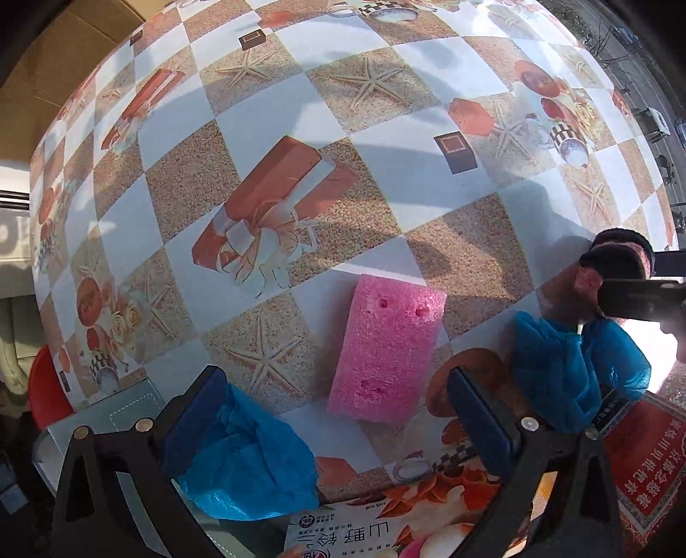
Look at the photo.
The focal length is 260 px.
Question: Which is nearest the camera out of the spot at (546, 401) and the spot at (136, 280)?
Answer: The spot at (546, 401).

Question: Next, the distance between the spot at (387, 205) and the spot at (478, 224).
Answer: About 52mm.

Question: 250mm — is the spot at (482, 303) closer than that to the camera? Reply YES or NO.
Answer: YES.

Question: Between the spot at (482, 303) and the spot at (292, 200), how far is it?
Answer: Looks like 117mm.

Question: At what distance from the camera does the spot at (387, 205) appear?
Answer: Somewhere near 129mm.

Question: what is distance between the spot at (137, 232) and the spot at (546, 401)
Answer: roughly 274mm

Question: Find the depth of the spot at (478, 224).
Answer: Maybe 126mm.

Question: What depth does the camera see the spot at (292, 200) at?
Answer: Looks like 133mm.

